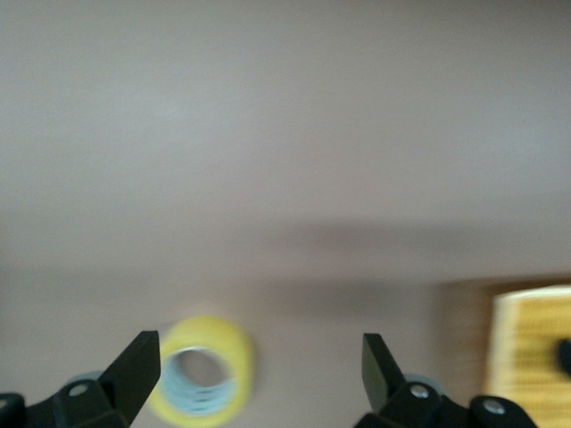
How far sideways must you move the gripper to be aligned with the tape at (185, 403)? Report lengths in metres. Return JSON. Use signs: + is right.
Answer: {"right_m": -0.103}
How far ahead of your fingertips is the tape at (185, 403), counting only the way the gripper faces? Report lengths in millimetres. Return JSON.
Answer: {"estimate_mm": 206}
